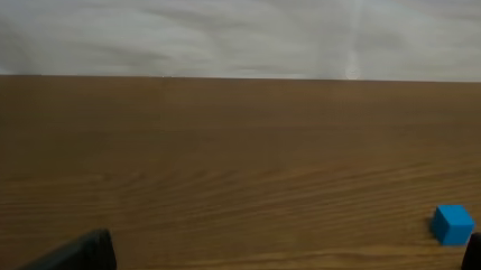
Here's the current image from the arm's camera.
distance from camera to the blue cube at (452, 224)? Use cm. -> approximately 33 cm
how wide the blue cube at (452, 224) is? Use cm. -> approximately 4 cm
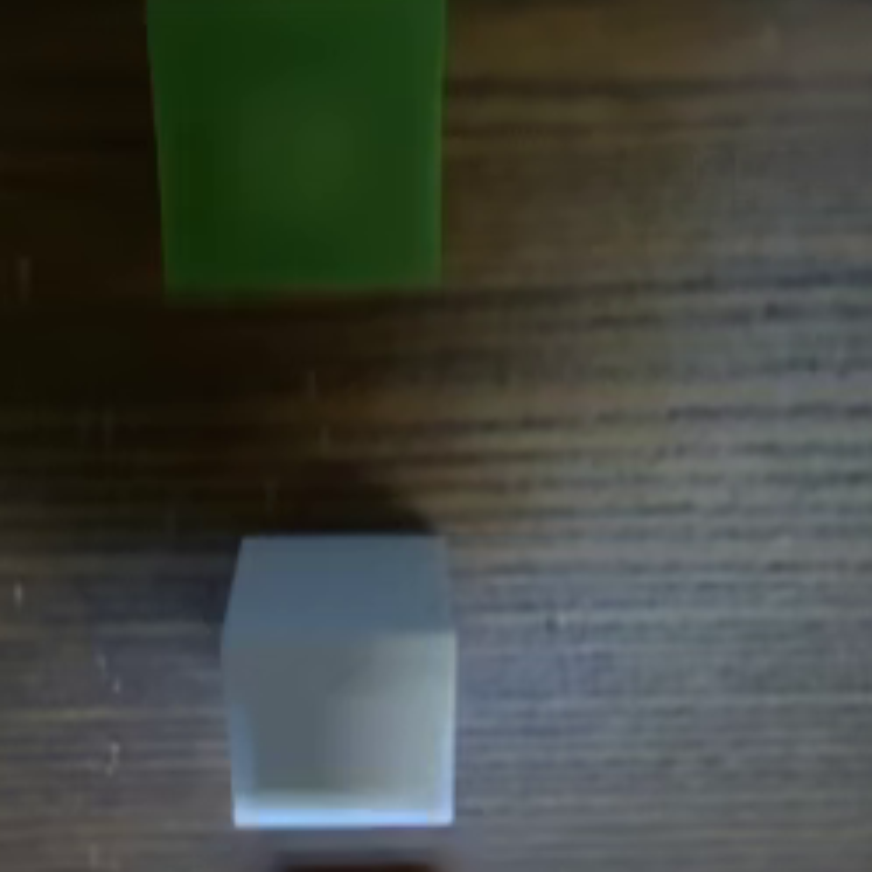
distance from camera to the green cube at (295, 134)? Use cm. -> approximately 10 cm
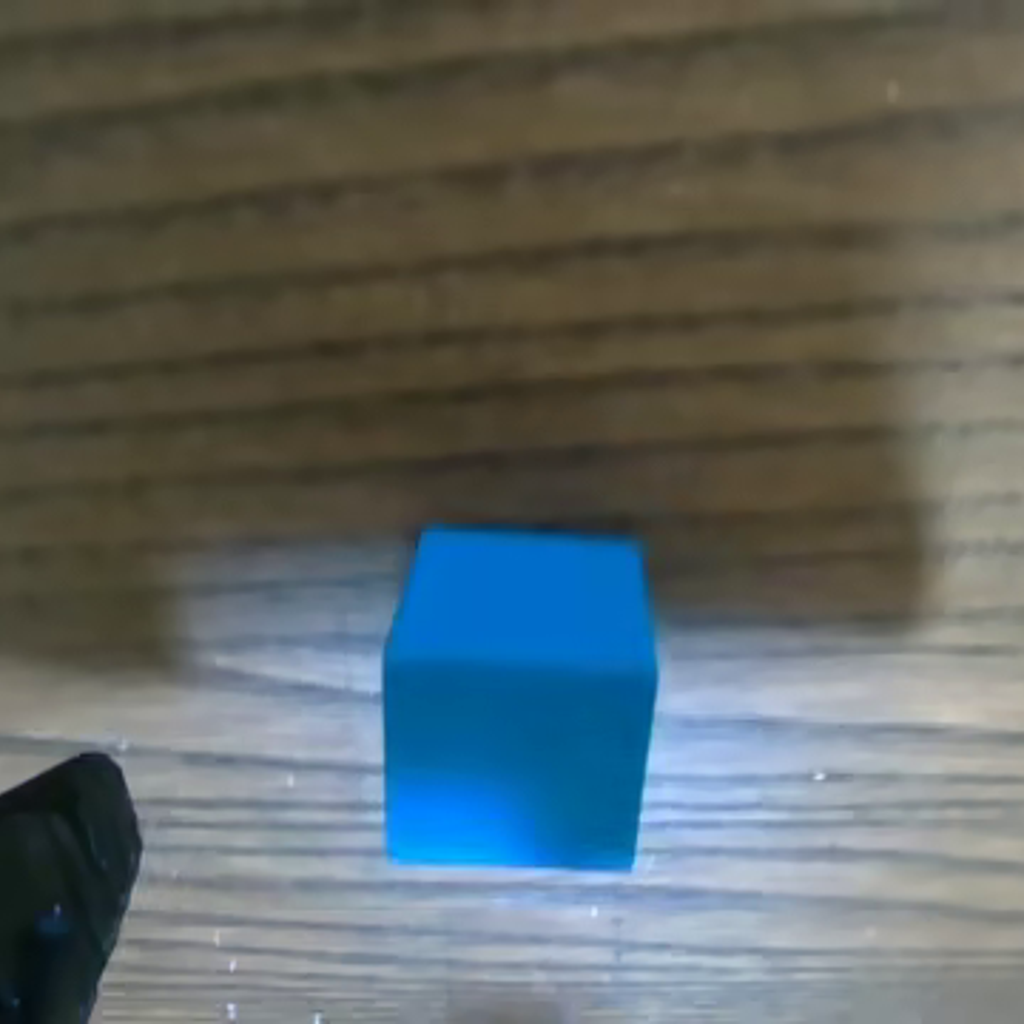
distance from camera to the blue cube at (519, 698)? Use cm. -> approximately 9 cm
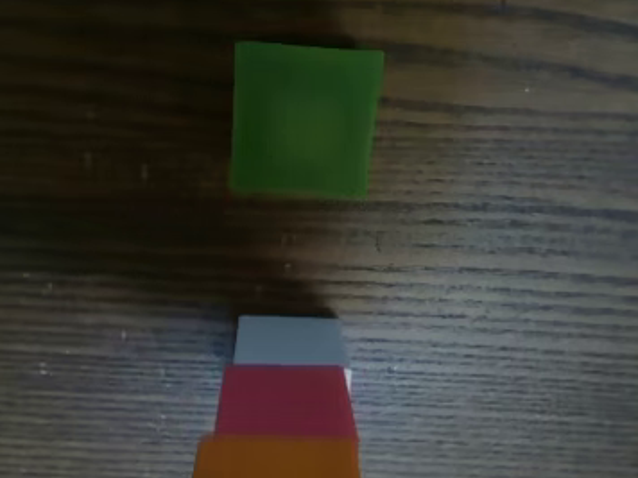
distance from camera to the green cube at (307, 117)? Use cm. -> approximately 10 cm
